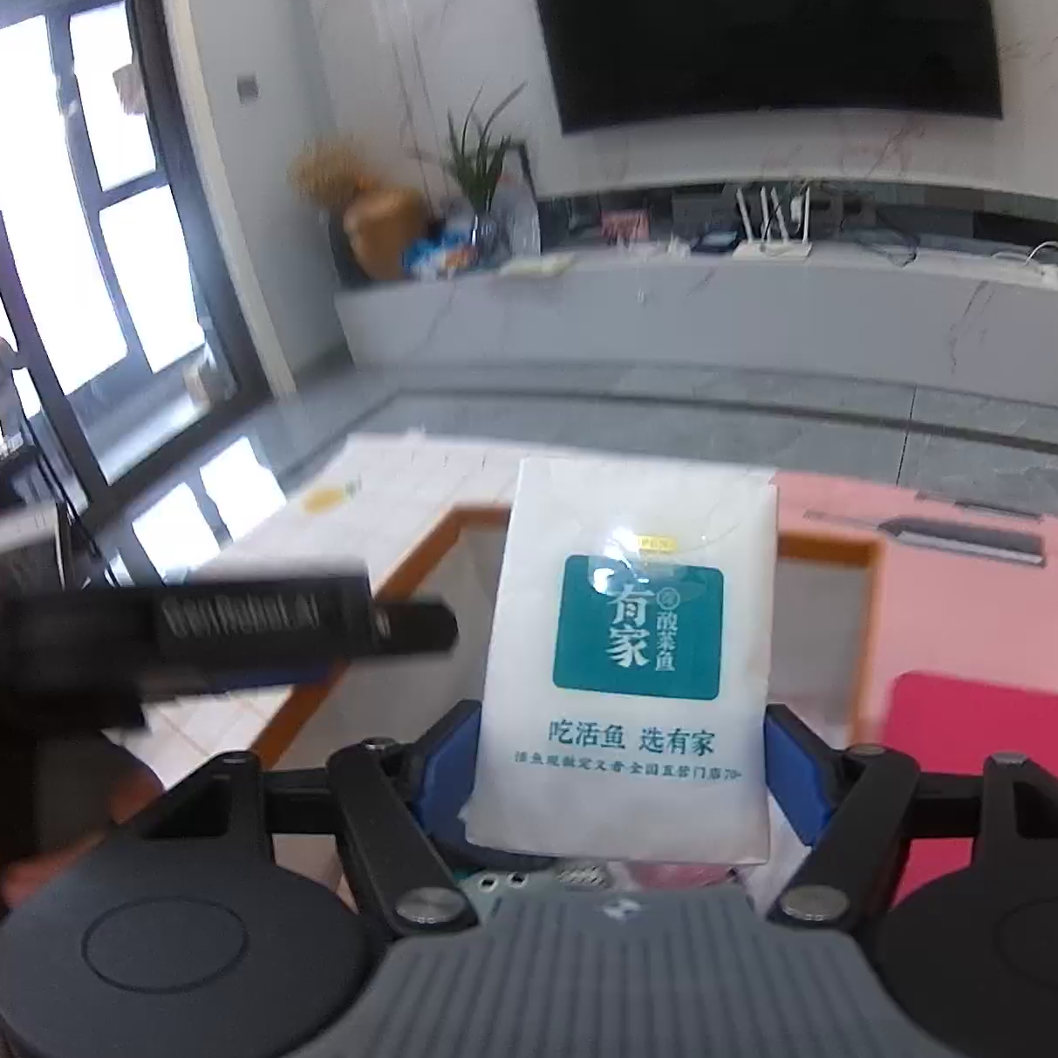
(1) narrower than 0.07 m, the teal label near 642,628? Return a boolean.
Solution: true
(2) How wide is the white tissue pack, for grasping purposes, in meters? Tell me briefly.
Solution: Looks like 0.060 m.
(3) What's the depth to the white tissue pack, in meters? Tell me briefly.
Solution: It's about 0.133 m away.
